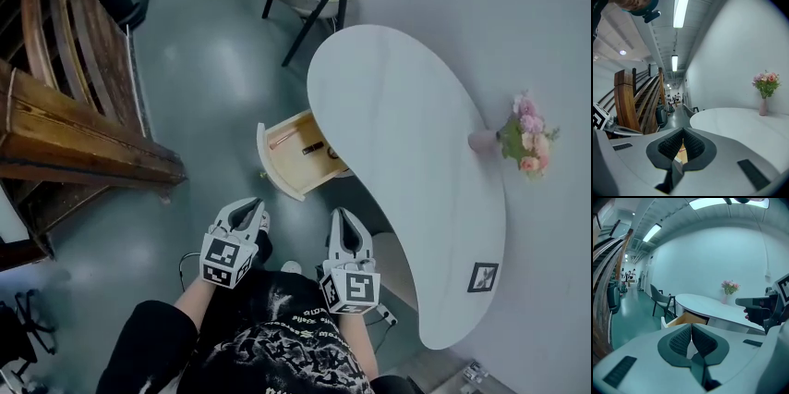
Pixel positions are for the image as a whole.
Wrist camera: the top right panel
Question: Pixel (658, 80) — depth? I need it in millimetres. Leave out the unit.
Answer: 1831

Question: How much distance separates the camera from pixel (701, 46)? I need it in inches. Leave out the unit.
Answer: 44.8

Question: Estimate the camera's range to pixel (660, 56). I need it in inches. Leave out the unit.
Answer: 68.7

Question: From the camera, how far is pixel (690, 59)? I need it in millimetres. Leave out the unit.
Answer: 2070

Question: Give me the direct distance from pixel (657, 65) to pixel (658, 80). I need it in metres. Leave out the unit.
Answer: 0.857

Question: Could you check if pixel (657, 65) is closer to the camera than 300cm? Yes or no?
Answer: yes

